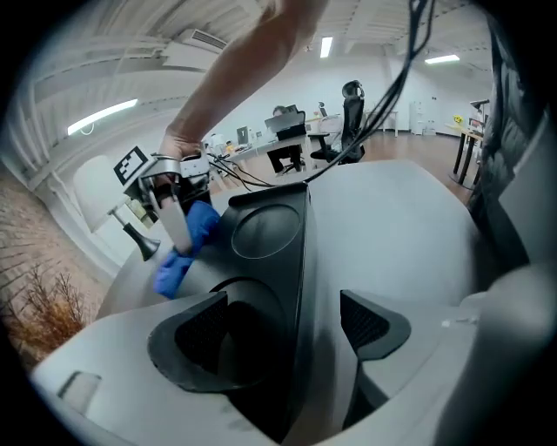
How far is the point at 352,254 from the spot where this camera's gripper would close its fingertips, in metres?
0.11

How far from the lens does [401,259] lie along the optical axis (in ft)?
0.45

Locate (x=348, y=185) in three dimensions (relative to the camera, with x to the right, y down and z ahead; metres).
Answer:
(0.159, -0.093, 0.286)

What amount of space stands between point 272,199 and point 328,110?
4569mm

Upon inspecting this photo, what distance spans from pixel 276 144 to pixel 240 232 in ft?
3.96

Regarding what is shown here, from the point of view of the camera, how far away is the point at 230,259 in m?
0.13

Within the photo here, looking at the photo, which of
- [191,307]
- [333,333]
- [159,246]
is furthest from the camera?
[159,246]

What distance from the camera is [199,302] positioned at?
0.08 m

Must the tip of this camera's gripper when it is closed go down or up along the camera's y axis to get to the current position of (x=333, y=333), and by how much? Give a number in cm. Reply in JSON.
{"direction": "down", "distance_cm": 6.3}

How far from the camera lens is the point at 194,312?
0.206 feet

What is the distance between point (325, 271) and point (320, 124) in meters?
1.86

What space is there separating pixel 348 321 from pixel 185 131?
32.6 centimetres

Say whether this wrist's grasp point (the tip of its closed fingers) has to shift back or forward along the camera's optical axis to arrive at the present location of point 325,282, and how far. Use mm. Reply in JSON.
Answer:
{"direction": "forward", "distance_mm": 45}

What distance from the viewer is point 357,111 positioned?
0.92 metres

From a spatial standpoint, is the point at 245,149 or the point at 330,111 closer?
the point at 245,149

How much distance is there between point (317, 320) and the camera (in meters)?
0.12

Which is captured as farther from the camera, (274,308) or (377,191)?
(377,191)

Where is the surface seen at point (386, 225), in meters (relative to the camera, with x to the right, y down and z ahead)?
(0.170, 0.002, 0.179)

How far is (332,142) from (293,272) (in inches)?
62.03

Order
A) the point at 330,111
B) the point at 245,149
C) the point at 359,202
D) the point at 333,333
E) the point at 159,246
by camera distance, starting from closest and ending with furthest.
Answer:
the point at 333,333
the point at 359,202
the point at 159,246
the point at 245,149
the point at 330,111

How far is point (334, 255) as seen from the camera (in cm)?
17.7

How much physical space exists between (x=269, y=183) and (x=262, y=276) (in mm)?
362

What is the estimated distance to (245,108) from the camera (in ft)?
10.08

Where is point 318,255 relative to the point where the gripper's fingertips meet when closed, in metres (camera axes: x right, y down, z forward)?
(0.045, -0.007, 0.075)

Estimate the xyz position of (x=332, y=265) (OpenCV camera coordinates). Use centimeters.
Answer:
(6.9, 5.6, 16.8)

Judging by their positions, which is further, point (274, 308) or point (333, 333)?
point (333, 333)

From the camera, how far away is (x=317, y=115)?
10.375 feet
